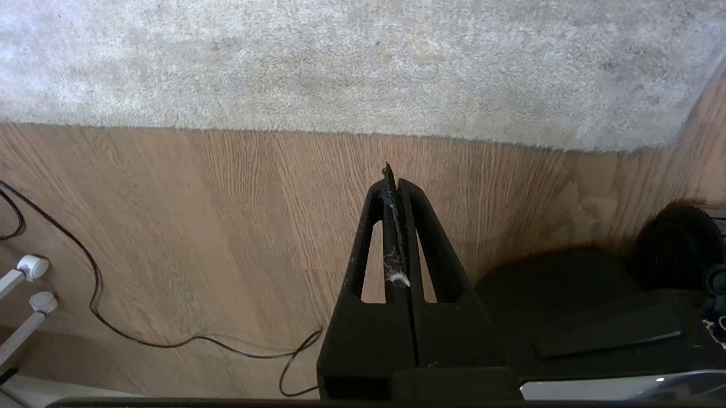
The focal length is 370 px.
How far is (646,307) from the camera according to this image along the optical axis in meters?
0.315

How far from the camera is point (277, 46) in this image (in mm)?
391

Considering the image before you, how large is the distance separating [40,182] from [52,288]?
0.318 meters

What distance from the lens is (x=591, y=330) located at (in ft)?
1.088

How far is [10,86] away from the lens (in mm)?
477

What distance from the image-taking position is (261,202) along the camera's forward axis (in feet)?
1.740

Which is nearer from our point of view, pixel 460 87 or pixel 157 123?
pixel 460 87

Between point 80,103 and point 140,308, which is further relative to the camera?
point 140,308

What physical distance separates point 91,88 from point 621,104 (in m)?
0.623

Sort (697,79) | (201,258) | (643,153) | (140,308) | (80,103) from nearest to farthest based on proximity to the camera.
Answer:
(697,79)
(643,153)
(80,103)
(201,258)
(140,308)

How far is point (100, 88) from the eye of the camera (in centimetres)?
45.7

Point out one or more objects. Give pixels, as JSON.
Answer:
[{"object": "thin black cable", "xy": [106, 323]}]

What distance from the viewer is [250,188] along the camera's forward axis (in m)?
0.517

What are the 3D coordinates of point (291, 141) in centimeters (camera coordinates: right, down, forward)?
(-8.7, -8.8, 46.4)

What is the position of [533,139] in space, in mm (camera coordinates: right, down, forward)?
(200, -82, 416)

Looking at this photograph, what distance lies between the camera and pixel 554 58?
35.8 centimetres

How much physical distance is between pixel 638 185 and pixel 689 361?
0.802 ft

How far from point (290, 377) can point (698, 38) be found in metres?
0.910
